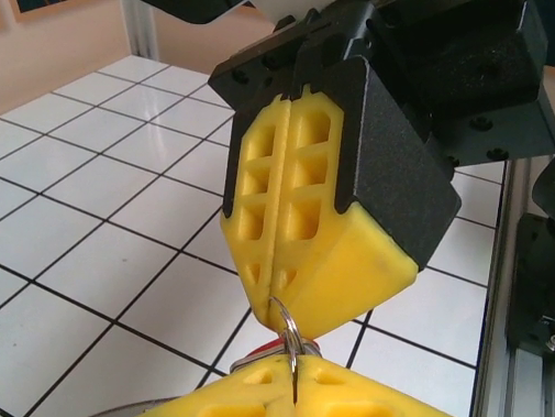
the surface at (115,308) camera distance = 39.2 cm.
depth of the surface at (303,112) = 11.8 cm.
distance to the surface at (202,81) minus distance to the surface at (34,354) = 41.8 cm.
farther from viewpoint the surface at (113,165) vs the surface at (418,342) = The surface at (113,165).
camera-to-surface at (247,177) distance = 13.0 cm.
point-to-point distance the surface at (115,308)–the surface at (202,81) = 49.2 cm.
